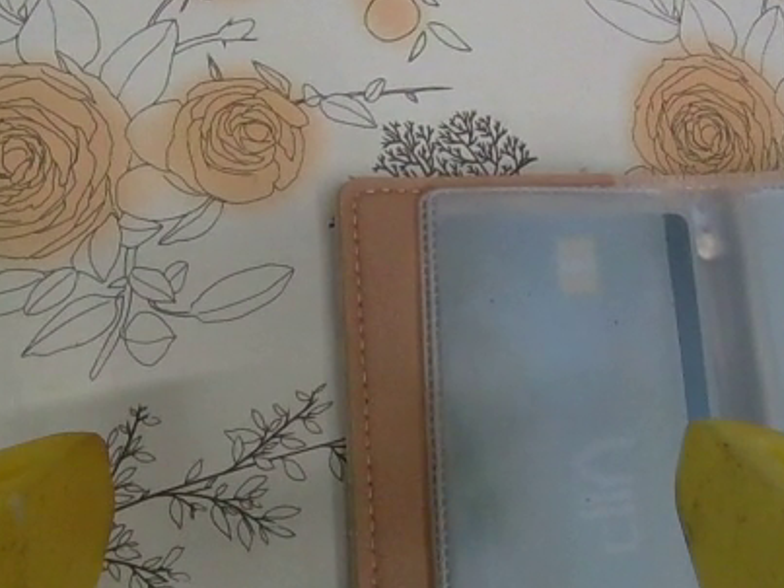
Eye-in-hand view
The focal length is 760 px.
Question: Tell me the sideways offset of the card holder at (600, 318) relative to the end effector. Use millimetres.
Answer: right 41

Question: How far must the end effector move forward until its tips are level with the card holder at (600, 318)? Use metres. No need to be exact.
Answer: 0.05

